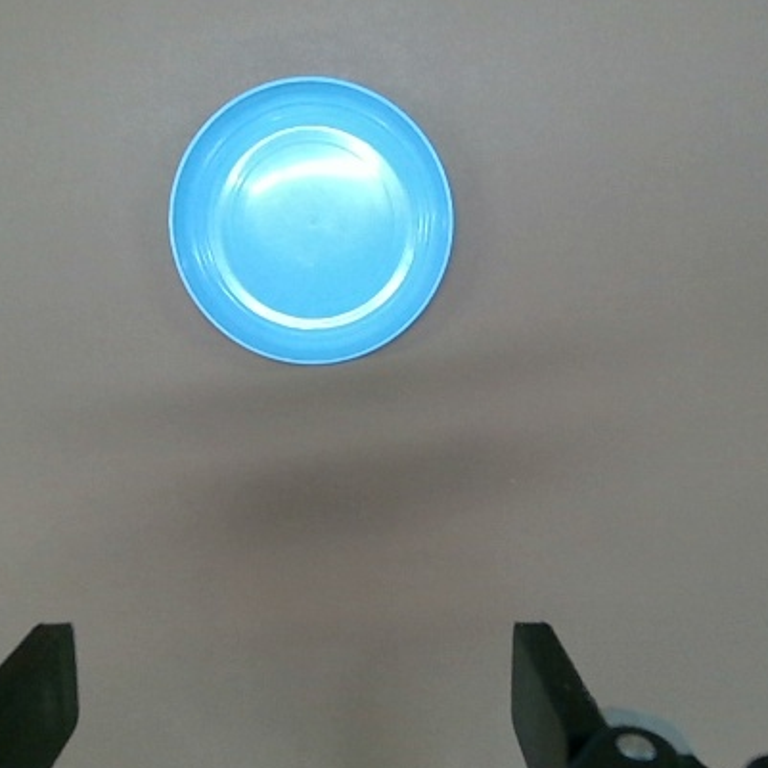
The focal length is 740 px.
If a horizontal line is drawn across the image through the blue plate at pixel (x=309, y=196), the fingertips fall below it.
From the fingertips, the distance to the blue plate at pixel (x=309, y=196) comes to 0.407 meters.
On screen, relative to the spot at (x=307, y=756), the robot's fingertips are higher.
